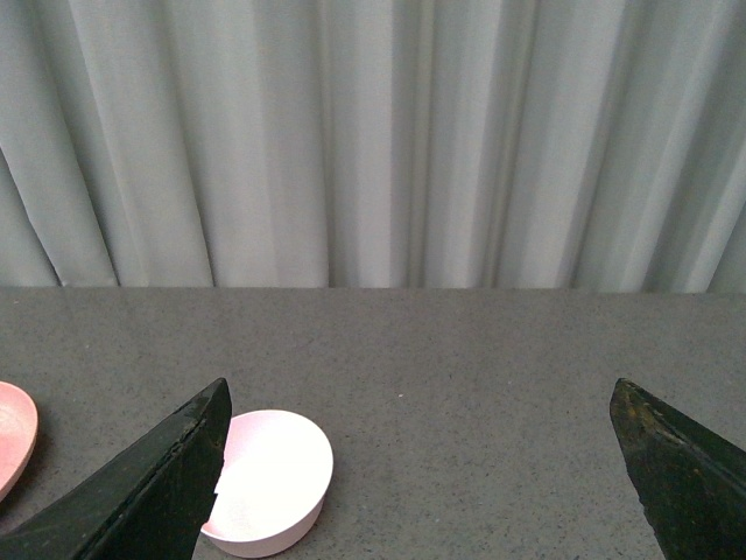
the bowl at 271,481 relative offset (hand frame) = Left by 10.0 cm, down by 28.8 cm, forward by 19.4 cm.
